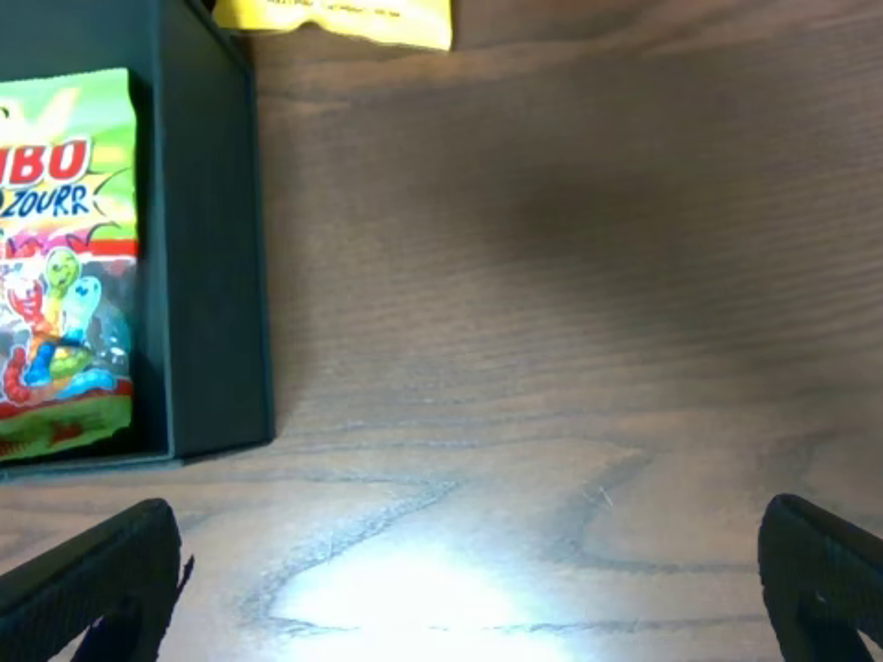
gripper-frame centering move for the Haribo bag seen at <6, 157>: left: 8.3in, up: 1.2in
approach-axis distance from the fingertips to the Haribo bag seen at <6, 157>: 8.2in
